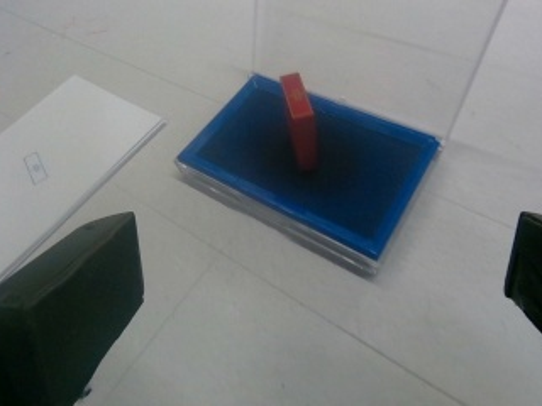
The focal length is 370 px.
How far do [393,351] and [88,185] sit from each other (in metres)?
0.206

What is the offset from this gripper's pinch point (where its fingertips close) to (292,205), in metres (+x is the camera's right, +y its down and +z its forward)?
(-0.003, -0.007, 0.082)

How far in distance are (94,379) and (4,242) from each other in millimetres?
110

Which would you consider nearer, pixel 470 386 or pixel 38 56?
pixel 470 386

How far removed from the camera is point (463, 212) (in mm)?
192

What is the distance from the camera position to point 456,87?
9.15 inches

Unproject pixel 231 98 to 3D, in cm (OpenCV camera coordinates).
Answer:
(-2.6, -6.9, 24.3)

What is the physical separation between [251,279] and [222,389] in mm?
53

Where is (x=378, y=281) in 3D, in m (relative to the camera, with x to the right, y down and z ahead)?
(0.054, 0.039, 0.180)

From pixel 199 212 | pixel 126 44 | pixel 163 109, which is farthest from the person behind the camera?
pixel 126 44

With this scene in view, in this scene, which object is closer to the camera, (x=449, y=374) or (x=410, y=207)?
(x=449, y=374)

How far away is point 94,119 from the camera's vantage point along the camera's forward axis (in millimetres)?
276

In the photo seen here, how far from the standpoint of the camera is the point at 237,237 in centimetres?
20.6

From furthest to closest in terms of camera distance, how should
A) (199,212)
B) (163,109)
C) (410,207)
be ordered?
(163,109), (199,212), (410,207)

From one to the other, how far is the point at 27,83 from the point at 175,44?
0.128 metres

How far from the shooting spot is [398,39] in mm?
273

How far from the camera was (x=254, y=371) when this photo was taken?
0.168m

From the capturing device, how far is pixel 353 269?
0.185 meters

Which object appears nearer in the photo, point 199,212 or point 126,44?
point 199,212

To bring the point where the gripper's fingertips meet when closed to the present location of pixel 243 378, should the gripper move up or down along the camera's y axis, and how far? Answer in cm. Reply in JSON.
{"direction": "down", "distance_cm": 7.1}

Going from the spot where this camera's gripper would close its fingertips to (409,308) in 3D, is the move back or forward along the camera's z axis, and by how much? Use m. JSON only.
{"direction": "forward", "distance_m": 0.059}

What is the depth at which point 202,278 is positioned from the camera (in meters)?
0.197

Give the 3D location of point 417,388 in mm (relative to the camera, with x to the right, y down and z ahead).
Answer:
(63, 80, 154)

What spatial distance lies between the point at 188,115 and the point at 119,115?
0.053 meters

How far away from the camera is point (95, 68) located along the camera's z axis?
1.029ft

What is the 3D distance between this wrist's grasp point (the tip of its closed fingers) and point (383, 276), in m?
0.086

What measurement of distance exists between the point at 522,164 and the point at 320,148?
11.5 cm
